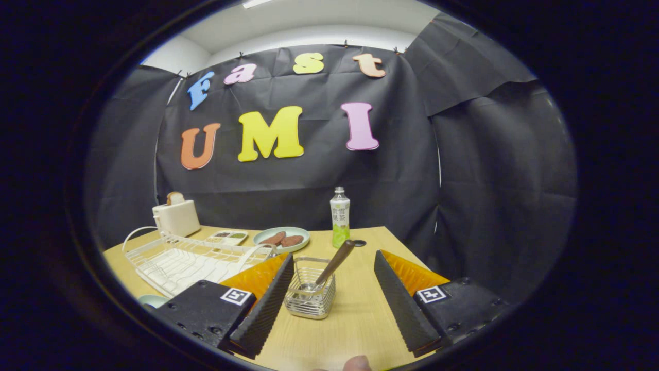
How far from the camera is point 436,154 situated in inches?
29.58

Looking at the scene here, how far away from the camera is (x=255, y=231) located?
64.8 cm

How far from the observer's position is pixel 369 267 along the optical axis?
1.123 ft

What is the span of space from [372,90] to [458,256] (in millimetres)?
1089

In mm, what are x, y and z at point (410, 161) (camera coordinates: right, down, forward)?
(388, -165, 770)

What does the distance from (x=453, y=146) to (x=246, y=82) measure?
1.23 metres

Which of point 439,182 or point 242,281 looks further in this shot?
point 439,182

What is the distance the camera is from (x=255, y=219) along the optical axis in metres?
0.74

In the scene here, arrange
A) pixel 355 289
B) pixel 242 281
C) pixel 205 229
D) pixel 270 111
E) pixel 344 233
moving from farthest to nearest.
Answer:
1. pixel 270 111
2. pixel 205 229
3. pixel 344 233
4. pixel 355 289
5. pixel 242 281

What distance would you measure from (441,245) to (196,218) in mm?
1262

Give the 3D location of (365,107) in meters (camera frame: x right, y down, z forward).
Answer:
(0.162, -0.479, 0.746)

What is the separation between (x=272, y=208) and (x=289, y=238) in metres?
0.27

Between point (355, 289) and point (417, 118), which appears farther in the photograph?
point (417, 118)

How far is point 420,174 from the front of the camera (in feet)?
2.52

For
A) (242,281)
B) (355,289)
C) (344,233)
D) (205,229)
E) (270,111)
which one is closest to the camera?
(242,281)

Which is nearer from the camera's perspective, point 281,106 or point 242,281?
point 242,281

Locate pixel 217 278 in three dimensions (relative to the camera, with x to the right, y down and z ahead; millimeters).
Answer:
(-257, 226, 239)

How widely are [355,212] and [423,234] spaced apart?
0.42 metres

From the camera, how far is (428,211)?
77.1 centimetres

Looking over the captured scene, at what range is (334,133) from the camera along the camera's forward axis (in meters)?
0.75

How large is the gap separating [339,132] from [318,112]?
0.16 metres

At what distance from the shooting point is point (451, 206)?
0.67 meters

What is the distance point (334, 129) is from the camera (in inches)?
29.66
